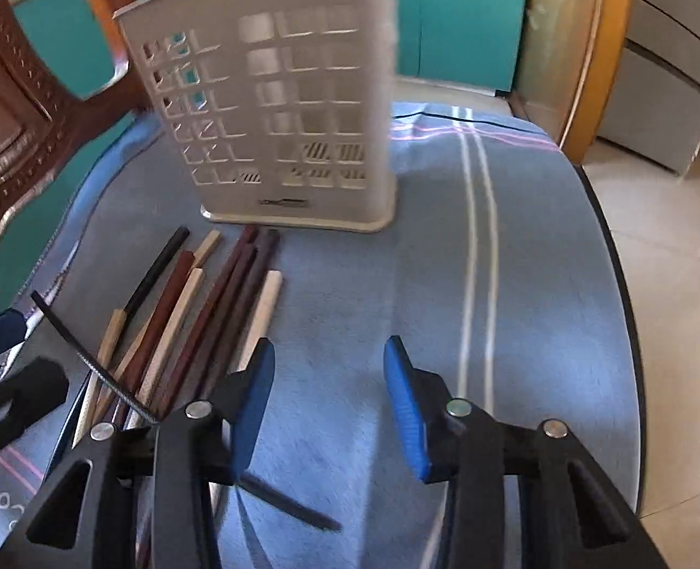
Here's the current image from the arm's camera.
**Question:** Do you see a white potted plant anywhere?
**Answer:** Nope

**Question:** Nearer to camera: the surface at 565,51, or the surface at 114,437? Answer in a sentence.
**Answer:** From the camera's viewpoint, the closer of the surface at 565,51 and the surface at 114,437 is the surface at 114,437.

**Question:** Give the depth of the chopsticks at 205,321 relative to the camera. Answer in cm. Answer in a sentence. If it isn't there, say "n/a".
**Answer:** Relative to the camera, the chopsticks at 205,321 sit at a depth of 16.7 cm.

